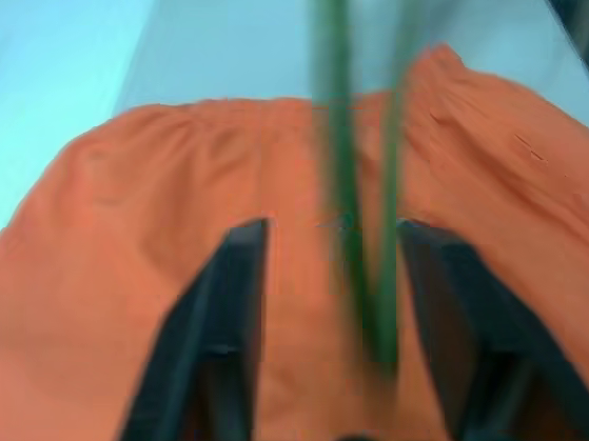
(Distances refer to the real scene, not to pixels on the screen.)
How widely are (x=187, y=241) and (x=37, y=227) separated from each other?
12.0 cm

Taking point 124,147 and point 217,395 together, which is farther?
point 124,147

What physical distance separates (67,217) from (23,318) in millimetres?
72

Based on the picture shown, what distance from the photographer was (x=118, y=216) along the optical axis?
0.271m

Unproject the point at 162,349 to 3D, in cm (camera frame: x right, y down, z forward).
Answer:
(-2.1, 2.0, 6.5)

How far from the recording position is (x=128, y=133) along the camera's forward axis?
11.87 inches

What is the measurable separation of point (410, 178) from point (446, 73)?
0.083 metres

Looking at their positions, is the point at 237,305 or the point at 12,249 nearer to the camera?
the point at 237,305

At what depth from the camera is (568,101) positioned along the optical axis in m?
0.266

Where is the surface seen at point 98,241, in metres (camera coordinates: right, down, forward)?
(-0.129, 0.014, 0.271)

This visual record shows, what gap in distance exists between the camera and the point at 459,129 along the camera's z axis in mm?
241

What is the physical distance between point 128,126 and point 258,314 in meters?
0.269

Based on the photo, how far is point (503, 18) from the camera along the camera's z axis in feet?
1.060

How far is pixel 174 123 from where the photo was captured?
0.304 meters

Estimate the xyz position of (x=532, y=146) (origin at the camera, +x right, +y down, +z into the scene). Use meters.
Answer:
(0.127, -0.040, 0.218)

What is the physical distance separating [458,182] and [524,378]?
0.174m

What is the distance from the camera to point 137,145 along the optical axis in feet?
0.962

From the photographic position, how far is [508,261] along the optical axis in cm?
19.6

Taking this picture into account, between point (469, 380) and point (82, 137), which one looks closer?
point (469, 380)

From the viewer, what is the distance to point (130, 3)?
512mm

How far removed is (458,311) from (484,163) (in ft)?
0.598
